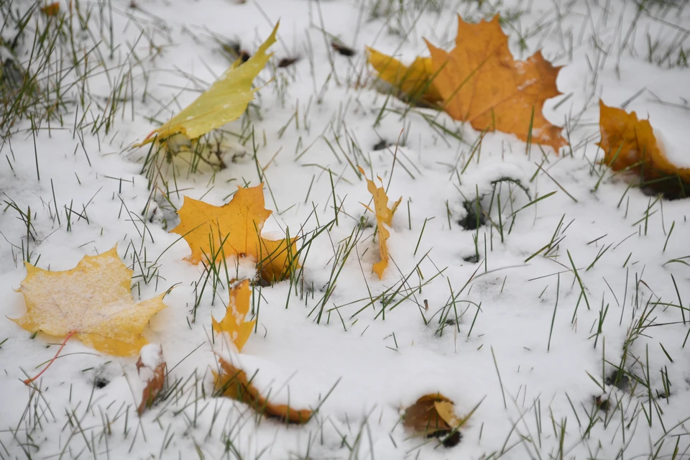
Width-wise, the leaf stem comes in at 0.002 m.
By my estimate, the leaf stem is 0.472 m from the camera.
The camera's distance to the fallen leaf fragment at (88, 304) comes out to 0.500 m.
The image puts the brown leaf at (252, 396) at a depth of 0.465 m.
